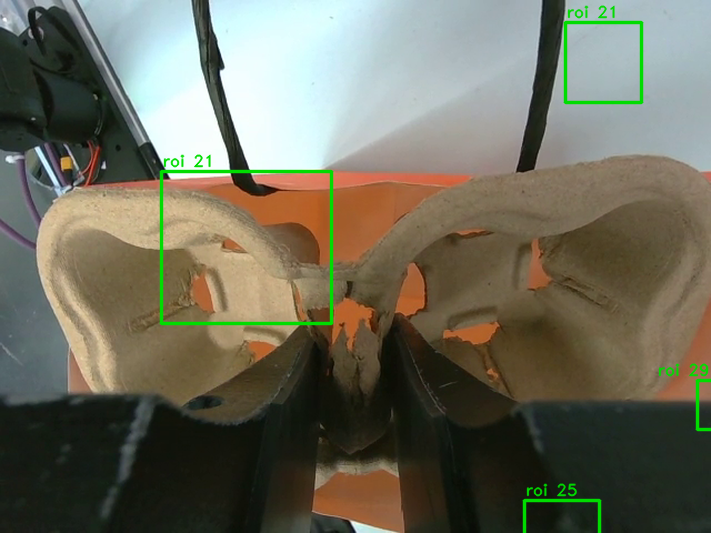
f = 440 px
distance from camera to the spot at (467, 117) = 35.7cm
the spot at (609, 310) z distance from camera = 14.4cm
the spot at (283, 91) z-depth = 39.0cm
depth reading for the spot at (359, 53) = 36.8cm
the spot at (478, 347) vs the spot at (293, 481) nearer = The spot at (293, 481)
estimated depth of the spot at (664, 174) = 10.4cm
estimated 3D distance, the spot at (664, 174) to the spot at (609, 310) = 5.5cm
